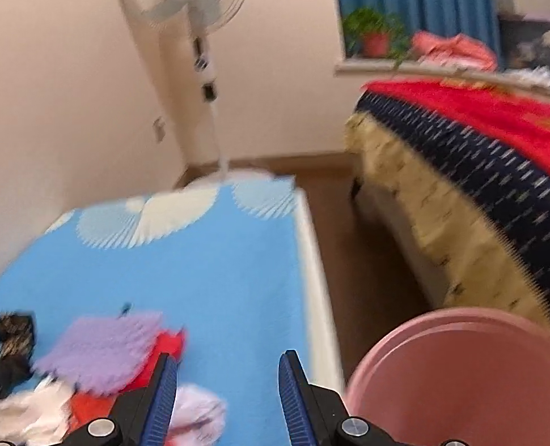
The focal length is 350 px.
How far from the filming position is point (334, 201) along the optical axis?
135.3 cm

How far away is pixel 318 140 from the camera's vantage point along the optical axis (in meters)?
1.576

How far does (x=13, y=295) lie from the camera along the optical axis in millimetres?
373

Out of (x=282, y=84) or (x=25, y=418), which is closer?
(x=25, y=418)

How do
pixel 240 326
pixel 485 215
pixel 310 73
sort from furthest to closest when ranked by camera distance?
pixel 310 73, pixel 485 215, pixel 240 326

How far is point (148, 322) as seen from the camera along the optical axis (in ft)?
0.800

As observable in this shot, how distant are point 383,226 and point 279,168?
0.613 m

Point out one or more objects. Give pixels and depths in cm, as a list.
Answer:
- pink bin [476,427]: 31.2 cm

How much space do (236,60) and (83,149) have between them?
896mm

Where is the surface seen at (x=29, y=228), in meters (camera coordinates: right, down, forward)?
(-0.428, -0.005, 0.505)

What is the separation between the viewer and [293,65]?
141.1 centimetres

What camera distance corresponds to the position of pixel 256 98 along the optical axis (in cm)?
147.1

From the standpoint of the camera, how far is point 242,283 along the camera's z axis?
0.362 metres

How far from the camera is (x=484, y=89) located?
84.5 cm

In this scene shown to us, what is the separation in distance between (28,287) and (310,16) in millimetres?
1438

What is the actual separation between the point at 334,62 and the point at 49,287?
4.643 ft

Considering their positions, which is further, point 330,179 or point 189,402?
point 330,179

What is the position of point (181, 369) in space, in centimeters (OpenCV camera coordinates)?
(-7.7, 12.2, 26.5)
